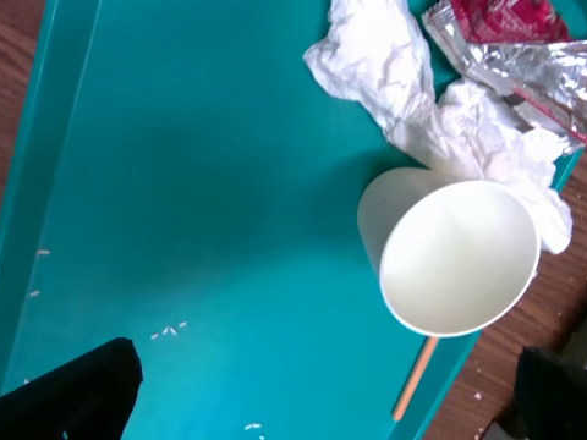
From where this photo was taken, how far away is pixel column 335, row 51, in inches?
8.1 inches
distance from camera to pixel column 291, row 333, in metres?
0.271 metres
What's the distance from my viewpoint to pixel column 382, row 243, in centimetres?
17.0 centimetres
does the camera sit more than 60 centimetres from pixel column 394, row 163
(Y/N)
N
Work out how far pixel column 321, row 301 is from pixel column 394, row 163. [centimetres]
10.3 centimetres
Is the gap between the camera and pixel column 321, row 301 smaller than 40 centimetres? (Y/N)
Y
